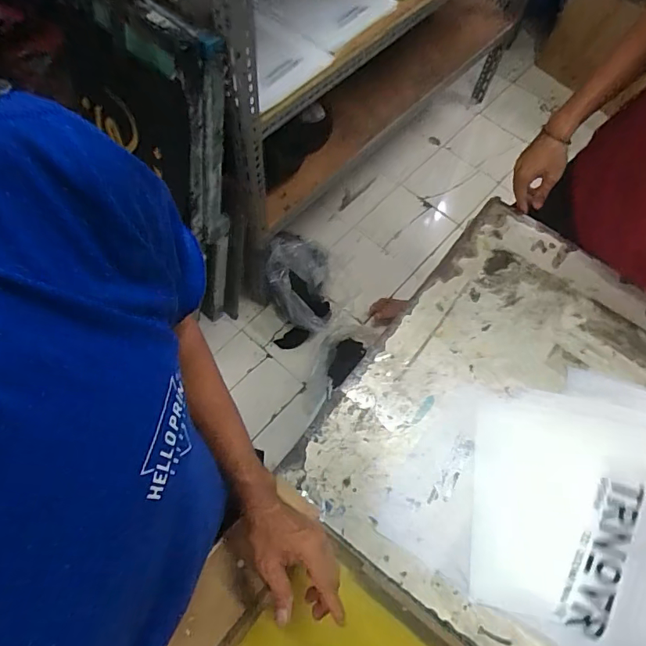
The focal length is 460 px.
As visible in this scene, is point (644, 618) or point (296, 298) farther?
point (296, 298)

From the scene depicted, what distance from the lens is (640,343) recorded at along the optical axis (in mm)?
752

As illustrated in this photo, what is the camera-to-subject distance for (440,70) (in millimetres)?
1605

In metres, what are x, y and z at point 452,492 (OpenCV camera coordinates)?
(0.180, 0.235, 0.640)

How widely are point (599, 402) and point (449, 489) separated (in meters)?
0.265

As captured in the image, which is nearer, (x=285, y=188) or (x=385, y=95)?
(x=285, y=188)

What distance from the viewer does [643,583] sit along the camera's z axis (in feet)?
1.822

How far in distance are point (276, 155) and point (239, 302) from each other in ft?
1.637

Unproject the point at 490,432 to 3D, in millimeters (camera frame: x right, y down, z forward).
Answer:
(245, 159, 674)

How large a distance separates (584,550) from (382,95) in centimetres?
135.6

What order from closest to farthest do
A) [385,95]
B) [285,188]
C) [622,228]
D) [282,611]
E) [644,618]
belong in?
1. [282,611]
2. [644,618]
3. [622,228]
4. [285,188]
5. [385,95]

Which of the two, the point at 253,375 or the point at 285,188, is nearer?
the point at 285,188

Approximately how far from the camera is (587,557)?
0.592 metres

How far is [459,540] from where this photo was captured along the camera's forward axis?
615 mm

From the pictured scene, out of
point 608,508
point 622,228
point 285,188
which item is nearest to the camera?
point 608,508

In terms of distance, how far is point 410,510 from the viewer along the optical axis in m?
0.626

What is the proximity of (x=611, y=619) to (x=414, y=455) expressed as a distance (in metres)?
0.292

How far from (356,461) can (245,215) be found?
2.559 feet

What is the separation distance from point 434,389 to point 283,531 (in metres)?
0.312

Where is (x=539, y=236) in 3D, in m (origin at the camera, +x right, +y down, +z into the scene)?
(0.388, -0.155, 0.827)

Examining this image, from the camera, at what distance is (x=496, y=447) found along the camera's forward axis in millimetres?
665

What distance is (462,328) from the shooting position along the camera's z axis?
746mm

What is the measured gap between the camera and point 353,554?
0.600 metres
